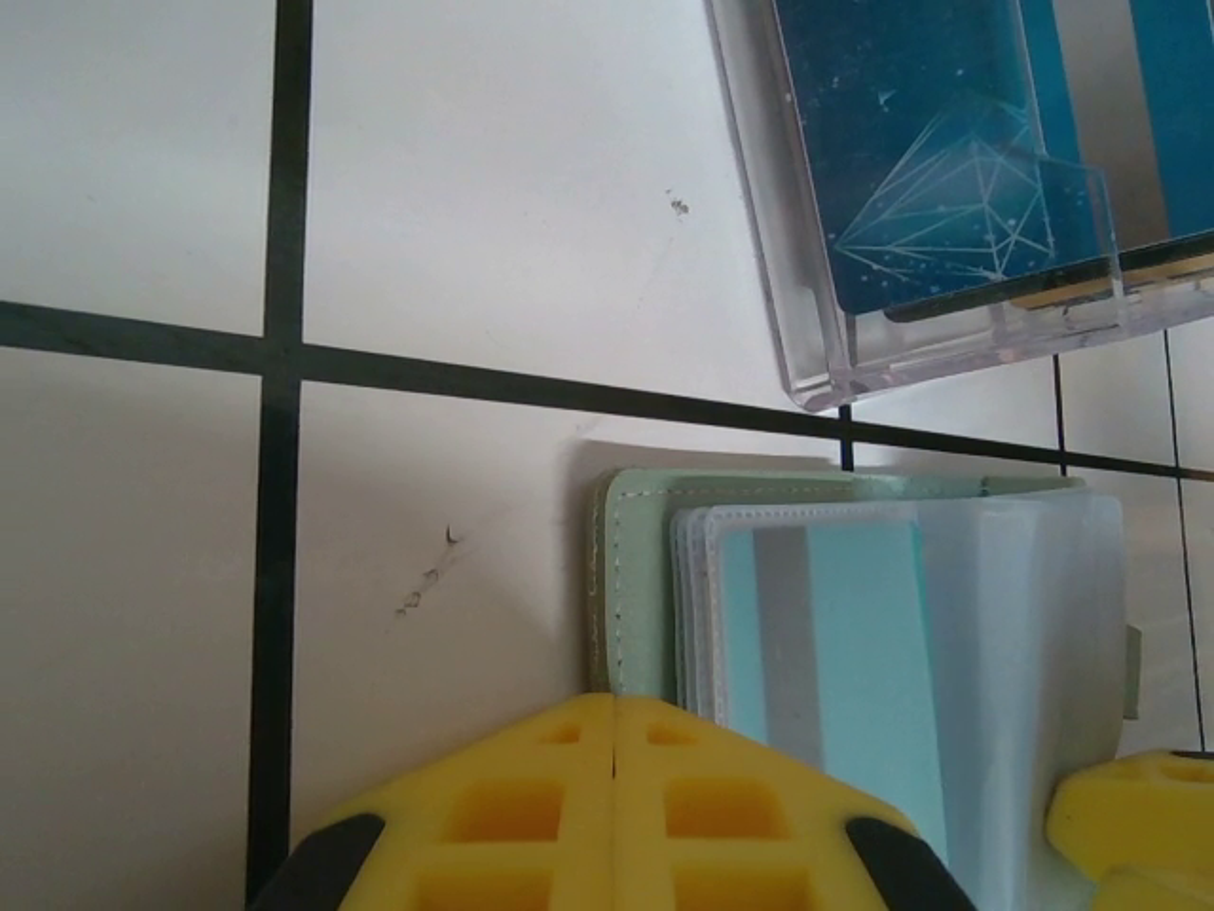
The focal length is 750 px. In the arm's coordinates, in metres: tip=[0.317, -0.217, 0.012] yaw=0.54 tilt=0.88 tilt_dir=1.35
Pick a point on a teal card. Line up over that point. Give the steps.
Teal card: at (854, 646)
Going straight down, the gripper lands at: (588, 726)
Gap right in the picture ≈ 0.041 m
Gap up in the picture ≈ 0.008 m
Picture right, in the arm's axes = (cos(yaw), sin(yaw)) = (cos(0.54), sin(0.54)) = (0.858, 0.514)
Picture up, in the arm's axes = (-sin(yaw), cos(yaw)) = (-0.514, 0.858)
Move = gap right × picture right + gap up × picture up = 0.041 × (0.858, 0.514) + 0.008 × (-0.514, 0.858) = (0.031, 0.028) m
Goal = tip + move = (0.317, -0.217) + (0.031, 0.028) = (0.348, -0.189) m
Length of the move = √(0.031² + 0.028²) = 0.042 m
Lined up already (within 0.02 m)? 0.042 ≥ 0.02, so no
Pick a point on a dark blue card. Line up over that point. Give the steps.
Dark blue card: at (911, 133)
Going straight down, the gripper lands at: (588, 726)
Gap right in the picture ≈ 0.042 m
Gap up in the picture ≈ 0.086 m
Picture right, in the arm's axes = (cos(yaw), sin(yaw)) = (cos(0.54), sin(0.54)) = (0.858, 0.514)
Picture up, in the arm's axes = (-sin(yaw), cos(yaw)) = (-0.514, 0.858)
Move = gap right × picture right + gap up × picture up = 0.042 × (0.858, 0.514) + 0.086 × (-0.514, 0.858) = (-0.008, 0.095) m
Goal = tip + move = (0.317, -0.217) + (-0.008, 0.095) = (0.309, -0.122) m
Length of the move = √((-0.008)² + 0.095²) = 0.095 m
Lined up already (within 0.02 m)? 0.095 ≥ 0.02, so no
